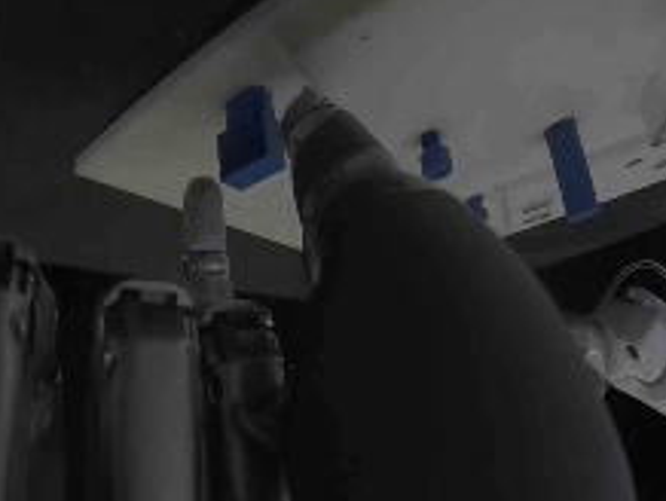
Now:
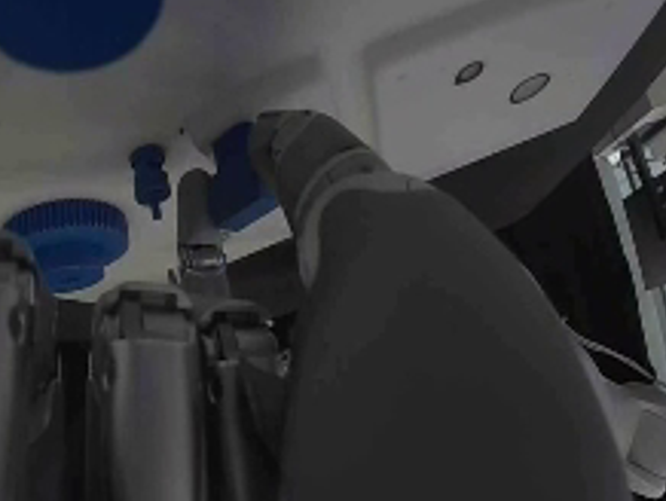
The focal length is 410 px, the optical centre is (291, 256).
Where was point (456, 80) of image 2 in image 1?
[627, 166]
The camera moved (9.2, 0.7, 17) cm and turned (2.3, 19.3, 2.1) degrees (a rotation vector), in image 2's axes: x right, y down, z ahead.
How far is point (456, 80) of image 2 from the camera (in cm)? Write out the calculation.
Same point in image 1: (627, 166)
Lens distortion: too large to triangulate
Depth by eye ≈ 15.6 cm
